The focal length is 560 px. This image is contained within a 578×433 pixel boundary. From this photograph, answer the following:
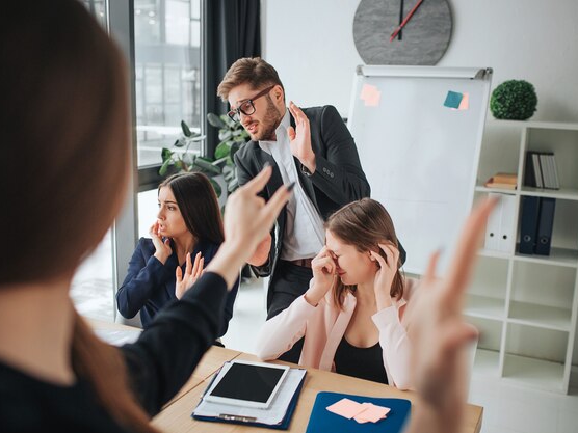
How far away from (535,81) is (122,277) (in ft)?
8.77

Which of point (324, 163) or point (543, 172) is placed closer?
point (324, 163)

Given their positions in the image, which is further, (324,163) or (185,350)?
(324,163)

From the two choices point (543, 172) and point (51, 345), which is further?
point (543, 172)

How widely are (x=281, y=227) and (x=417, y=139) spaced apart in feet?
4.08

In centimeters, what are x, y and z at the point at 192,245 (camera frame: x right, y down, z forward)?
(-40, 12, 234)

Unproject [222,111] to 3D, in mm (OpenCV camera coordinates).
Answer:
(-493, -785, 4221)

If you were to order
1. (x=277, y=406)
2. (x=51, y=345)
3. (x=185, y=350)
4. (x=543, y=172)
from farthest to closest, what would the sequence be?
(x=543, y=172) → (x=277, y=406) → (x=185, y=350) → (x=51, y=345)

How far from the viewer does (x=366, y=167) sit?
332 centimetres

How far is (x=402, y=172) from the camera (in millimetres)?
3229

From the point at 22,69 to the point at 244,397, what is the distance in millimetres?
1248

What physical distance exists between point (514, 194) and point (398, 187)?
0.62 metres

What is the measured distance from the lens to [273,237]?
2648 mm

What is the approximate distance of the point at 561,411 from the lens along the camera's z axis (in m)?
2.81

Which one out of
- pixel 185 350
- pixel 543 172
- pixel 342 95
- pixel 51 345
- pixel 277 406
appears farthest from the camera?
pixel 342 95

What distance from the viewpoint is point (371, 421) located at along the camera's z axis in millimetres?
1401

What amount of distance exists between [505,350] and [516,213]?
0.93 meters

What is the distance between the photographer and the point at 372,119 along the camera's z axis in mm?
3318

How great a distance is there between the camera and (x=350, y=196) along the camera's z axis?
2.23 m

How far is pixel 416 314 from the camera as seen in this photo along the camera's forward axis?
1.29 ft

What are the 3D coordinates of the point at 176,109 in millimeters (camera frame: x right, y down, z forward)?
(-768, -729, 3853)

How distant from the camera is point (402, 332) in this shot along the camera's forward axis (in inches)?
66.4

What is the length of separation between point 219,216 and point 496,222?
5.30ft
